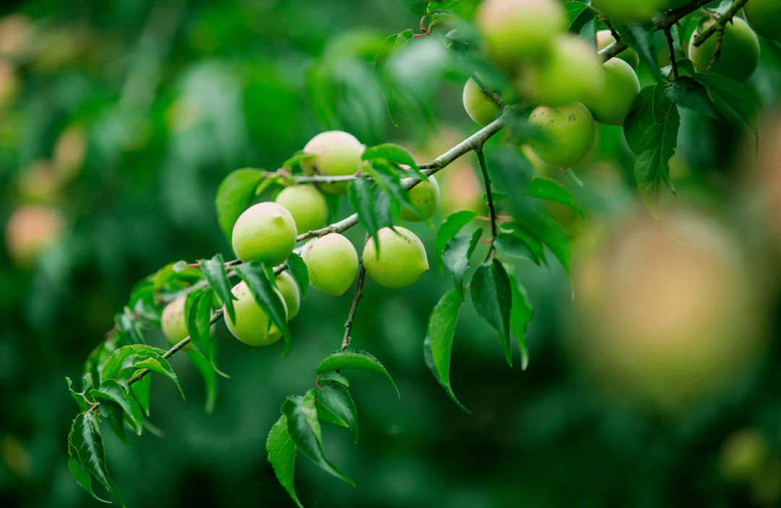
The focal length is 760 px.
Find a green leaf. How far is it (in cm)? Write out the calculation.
Position in the image: (442, 339)
Opposite edges: (447, 292), (450, 397)
Apparent size = √((450 − 447)² + (397 − 292)²) = 105 px
Physical size ≈ 5.4 cm
Depth = focal length × physical size / apparent size = 760 × 5.4 / 105 = 39.1 cm
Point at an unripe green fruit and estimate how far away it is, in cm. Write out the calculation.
Position in the image: (565, 74)
Opposite edges: (524, 95), (598, 56)
Apparent size = √((598 − 524)² + (95 − 56)²) = 84 px
Physical size ≈ 3.4 cm
Depth = focal length × physical size / apparent size = 760 × 3.4 / 84 = 30.8 cm
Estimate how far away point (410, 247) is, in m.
0.395
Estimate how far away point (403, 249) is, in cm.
39.3
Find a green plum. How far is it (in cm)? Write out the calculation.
Position in the image: (731, 51)
Opposite edges: (689, 51), (758, 51)
Apparent size = 758 − 689 = 69 px
Physical size ≈ 3.9 cm
Depth = focal length × physical size / apparent size = 760 × 3.9 / 69 = 43.0 cm
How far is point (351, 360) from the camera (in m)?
0.368
